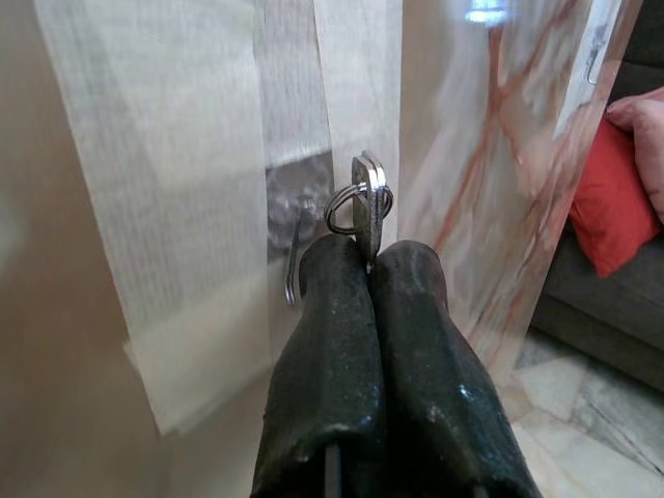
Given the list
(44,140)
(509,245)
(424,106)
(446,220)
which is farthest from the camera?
(509,245)

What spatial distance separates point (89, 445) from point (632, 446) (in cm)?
131.4

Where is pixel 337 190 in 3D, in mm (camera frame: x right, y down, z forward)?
(1, -16, 110)

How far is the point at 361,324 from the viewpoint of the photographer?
69 millimetres

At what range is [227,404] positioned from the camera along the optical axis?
108 mm

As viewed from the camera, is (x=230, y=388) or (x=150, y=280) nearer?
(x=150, y=280)

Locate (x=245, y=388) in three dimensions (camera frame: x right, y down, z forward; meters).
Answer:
(-0.024, 0.037, 0.112)

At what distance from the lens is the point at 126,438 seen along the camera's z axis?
0.286ft

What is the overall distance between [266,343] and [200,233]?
0.133 feet

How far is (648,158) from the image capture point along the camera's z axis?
3.003ft

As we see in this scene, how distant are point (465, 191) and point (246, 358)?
0.125 meters

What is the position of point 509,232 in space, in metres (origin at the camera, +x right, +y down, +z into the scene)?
(0.116, -0.012, 0.280)

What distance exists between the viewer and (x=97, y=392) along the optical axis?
0.078 metres

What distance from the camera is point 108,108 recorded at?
0.203ft

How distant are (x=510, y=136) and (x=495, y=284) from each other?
128 millimetres

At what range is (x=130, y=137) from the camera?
6.6 cm

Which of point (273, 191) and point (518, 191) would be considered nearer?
point (273, 191)

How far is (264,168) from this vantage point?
89 millimetres

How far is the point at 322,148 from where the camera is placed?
0.101m

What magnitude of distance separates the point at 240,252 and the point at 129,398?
0.037 meters

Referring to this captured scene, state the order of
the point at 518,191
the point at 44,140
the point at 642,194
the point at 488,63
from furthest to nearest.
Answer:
1. the point at 642,194
2. the point at 518,191
3. the point at 488,63
4. the point at 44,140

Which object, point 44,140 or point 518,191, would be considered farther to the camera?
point 518,191

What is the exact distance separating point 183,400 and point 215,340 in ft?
0.050
